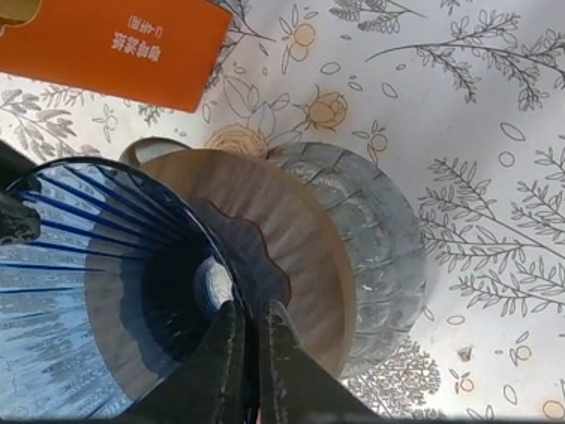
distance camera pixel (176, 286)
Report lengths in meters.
roughly 0.206 m

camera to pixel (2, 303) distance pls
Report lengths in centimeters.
roughly 16.7 cm

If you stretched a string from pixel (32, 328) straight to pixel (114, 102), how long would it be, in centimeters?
roughly 19.0 cm

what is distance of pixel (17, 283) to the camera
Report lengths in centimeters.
roughly 16.9 cm

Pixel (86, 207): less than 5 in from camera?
no

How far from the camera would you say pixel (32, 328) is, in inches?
roughly 6.9 in

